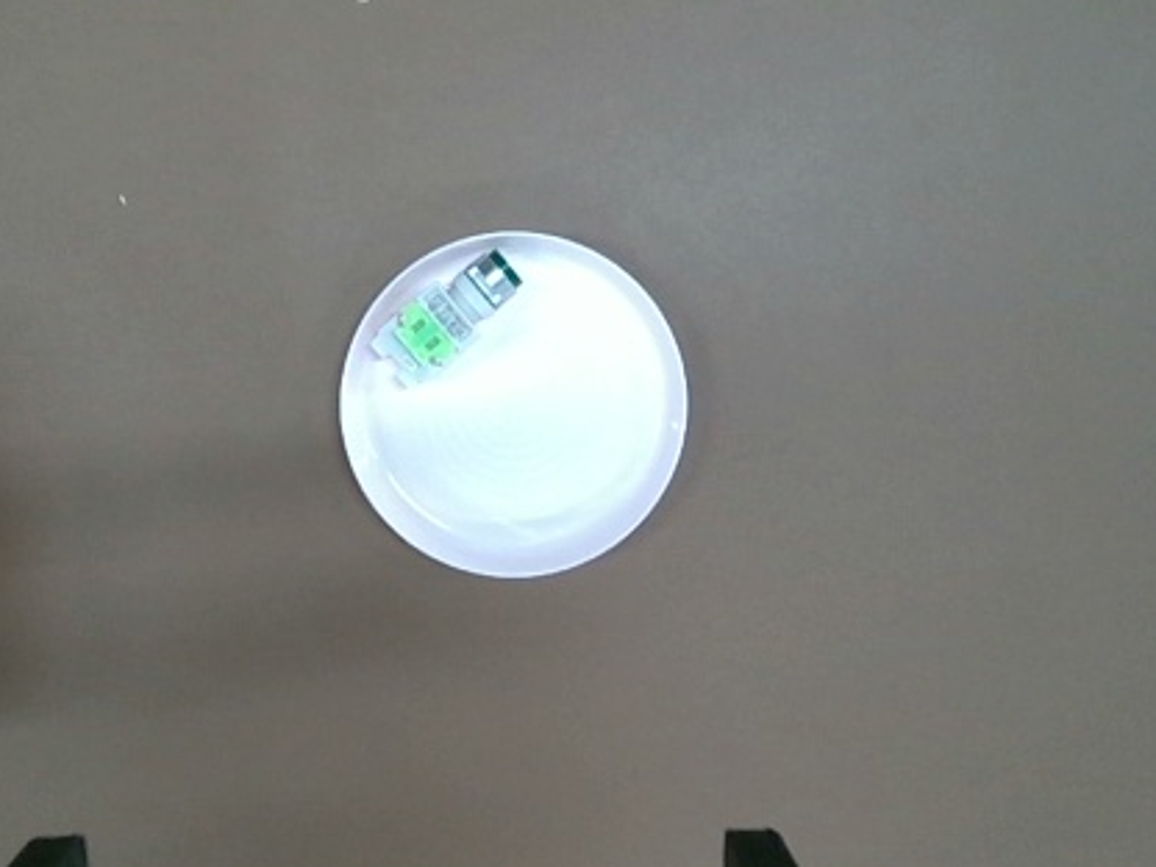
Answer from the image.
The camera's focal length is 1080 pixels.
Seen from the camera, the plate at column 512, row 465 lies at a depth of 59 cm.
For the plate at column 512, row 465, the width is 18 cm.
